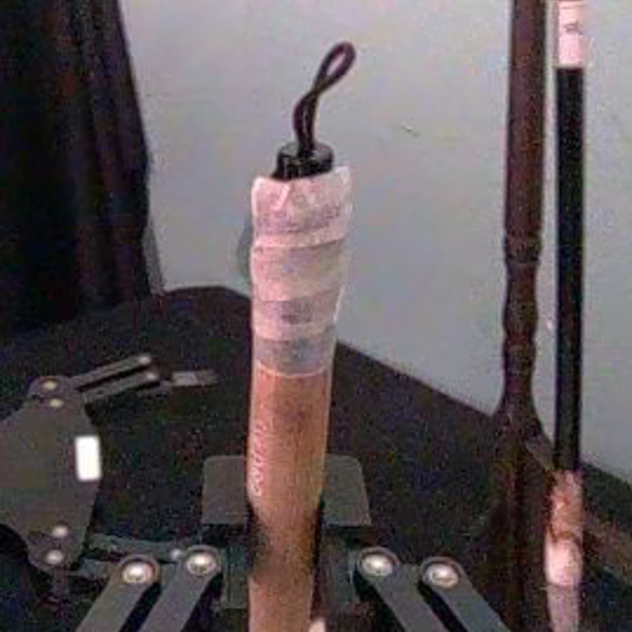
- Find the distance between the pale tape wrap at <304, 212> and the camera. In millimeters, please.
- 116 millimeters
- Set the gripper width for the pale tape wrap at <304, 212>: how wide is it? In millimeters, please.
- 12 millimeters
